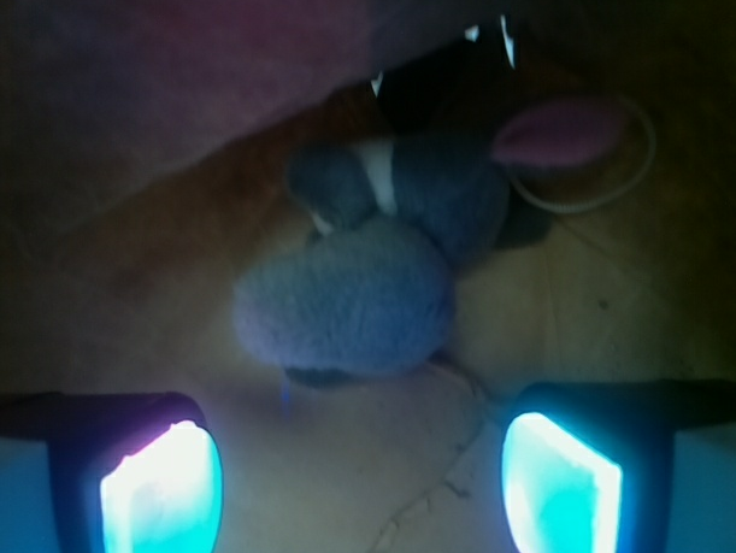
[request] is the plush toy seen at x=366, y=275 behind pixel x=318, y=472 depth-wise
Return a boolean.
[reply] False
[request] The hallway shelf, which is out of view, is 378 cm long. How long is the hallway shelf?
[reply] The hallway shelf is 378 cm long.
[request] How far away from the viewer does pixel x=395, y=352 sit in cm?
[reply] 6.1
[request] Determine the additional camera distance of pixel x=107, y=386 over pixel x=441, y=212. Answer in cm.
[reply] 2.7
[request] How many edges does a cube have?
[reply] A cube has 12 edges.
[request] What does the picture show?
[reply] A dim view of fuzzy grey-blue plush toys and a pink item with a pale cord on a light floor, with two glowing gripper fingers in front.
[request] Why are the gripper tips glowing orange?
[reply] They aren't orange; the gripper tips are glowing mostly cyan.
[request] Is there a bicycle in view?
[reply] No, there is no bicycle in view.
[request] Can you tell me whether pixel x=405, y=270 or pixel x=486, y=331 is closer to the camera?
[reply] pixel x=405, y=270
